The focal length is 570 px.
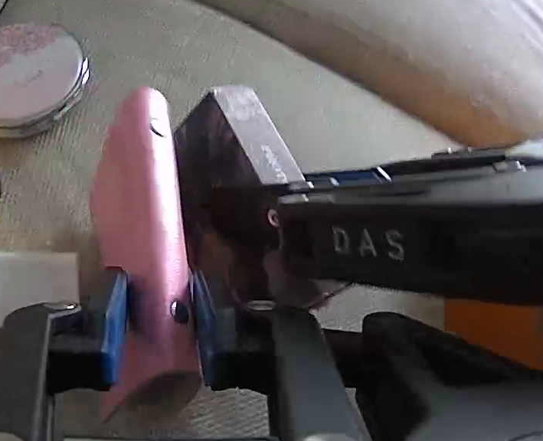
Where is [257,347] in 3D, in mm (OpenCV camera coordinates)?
(-2, 23, 104)

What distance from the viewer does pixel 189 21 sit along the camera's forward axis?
30.8 cm

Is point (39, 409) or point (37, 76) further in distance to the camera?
point (37, 76)

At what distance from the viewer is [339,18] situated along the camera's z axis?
35.8cm

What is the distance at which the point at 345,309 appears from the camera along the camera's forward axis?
284 millimetres

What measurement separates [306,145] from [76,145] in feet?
0.406

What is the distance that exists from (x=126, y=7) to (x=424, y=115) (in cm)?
21.8

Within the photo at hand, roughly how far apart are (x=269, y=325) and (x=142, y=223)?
54 millimetres

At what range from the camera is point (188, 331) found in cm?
13.7

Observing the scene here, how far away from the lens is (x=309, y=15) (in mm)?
348

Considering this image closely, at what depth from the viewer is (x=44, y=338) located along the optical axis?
8.8 cm

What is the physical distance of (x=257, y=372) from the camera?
10.5 centimetres

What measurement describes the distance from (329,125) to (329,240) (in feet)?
0.650

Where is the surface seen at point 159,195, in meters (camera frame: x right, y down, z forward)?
(-0.028, -0.006, 0.144)

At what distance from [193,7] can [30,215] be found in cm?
16.2

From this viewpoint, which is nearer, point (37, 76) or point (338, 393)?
point (338, 393)

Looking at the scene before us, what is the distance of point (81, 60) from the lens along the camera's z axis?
257 millimetres

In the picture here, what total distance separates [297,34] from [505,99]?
0.629 feet

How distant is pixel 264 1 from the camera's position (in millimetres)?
338

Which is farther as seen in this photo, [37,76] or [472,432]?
[37,76]

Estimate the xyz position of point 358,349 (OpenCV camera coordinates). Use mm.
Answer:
(16, 23, 101)
